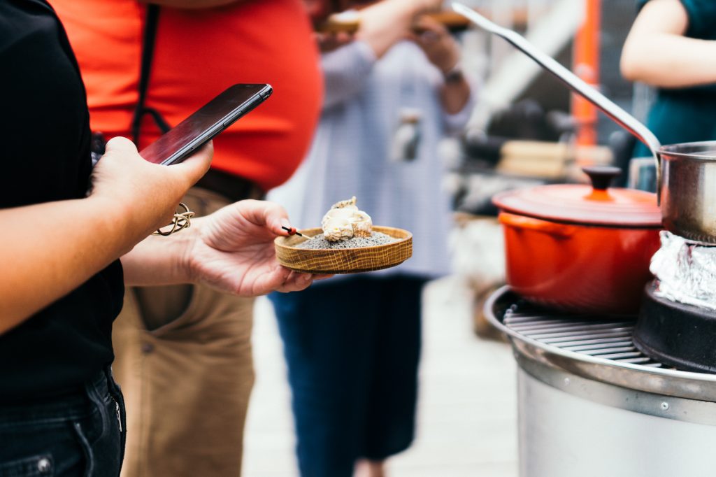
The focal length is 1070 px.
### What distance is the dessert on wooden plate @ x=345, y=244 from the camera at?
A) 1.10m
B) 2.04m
A

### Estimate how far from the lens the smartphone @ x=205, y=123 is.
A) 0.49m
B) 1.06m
B

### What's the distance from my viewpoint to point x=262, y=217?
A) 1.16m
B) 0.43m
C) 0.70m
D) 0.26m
A

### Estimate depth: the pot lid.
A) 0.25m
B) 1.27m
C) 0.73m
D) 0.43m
B

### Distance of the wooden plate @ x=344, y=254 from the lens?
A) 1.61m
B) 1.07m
B

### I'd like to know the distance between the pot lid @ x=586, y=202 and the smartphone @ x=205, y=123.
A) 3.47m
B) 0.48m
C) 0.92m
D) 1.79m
B

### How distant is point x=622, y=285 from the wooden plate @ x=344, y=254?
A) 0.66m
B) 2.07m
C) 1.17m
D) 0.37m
D

